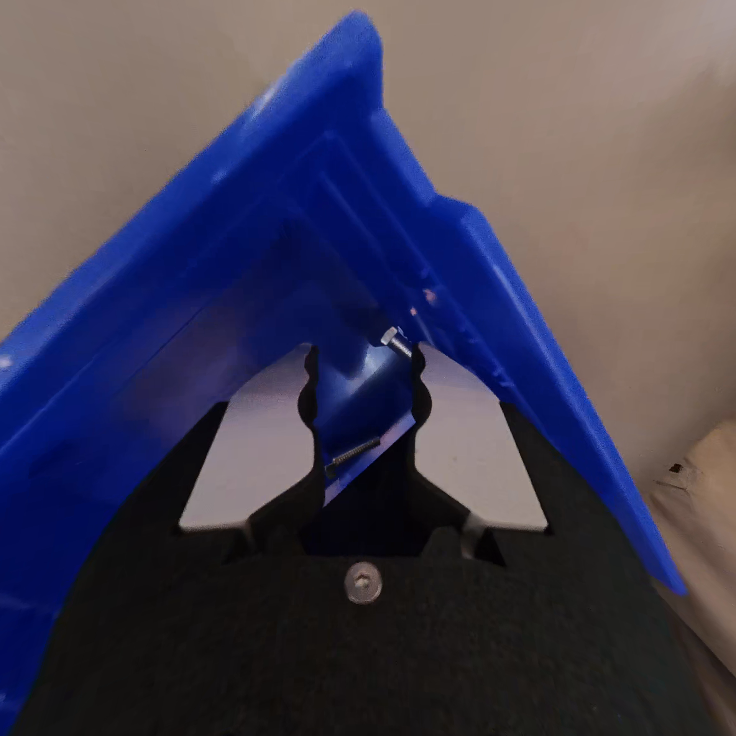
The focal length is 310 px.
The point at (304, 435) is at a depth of 0.081 metres.
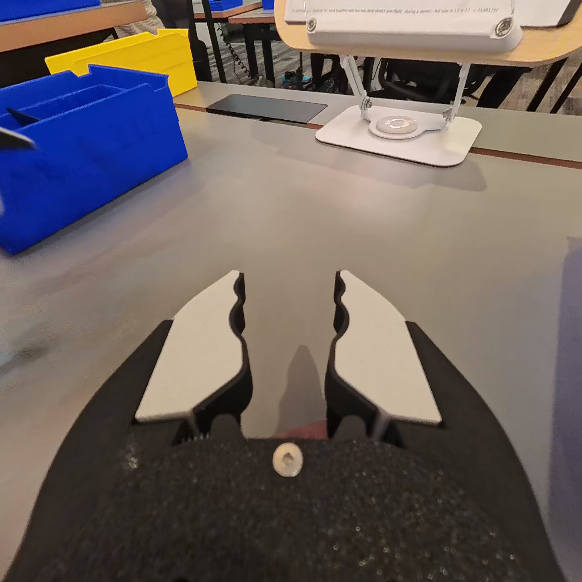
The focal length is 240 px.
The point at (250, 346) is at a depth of 0.195 metres.
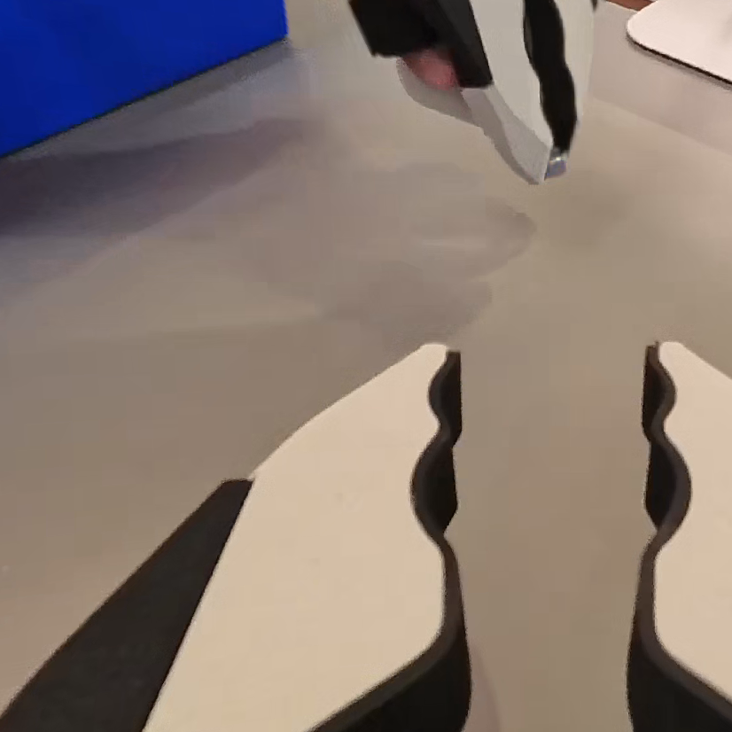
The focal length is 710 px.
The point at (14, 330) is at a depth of 0.339 metres.
